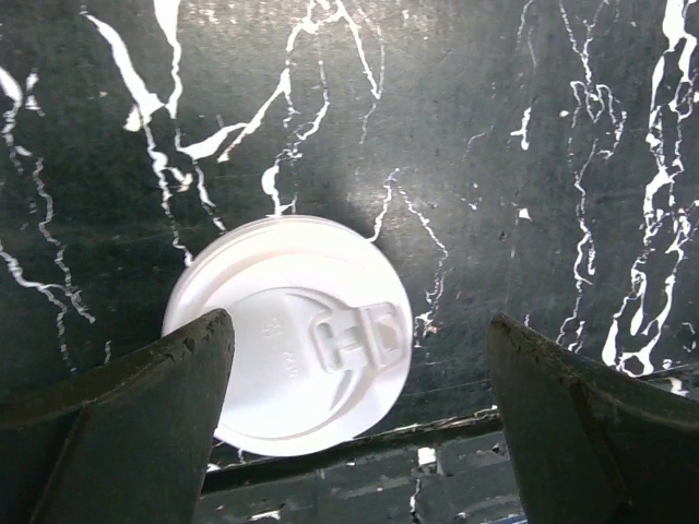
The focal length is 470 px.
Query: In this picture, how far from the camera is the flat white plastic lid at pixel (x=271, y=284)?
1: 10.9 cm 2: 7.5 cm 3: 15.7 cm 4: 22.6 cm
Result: 3
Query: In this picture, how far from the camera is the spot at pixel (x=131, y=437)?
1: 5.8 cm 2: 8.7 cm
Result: 2
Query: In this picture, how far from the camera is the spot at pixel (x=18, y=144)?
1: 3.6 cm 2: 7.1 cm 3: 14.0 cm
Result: 3
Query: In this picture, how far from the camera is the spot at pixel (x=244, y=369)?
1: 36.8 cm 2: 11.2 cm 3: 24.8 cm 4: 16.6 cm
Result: 4
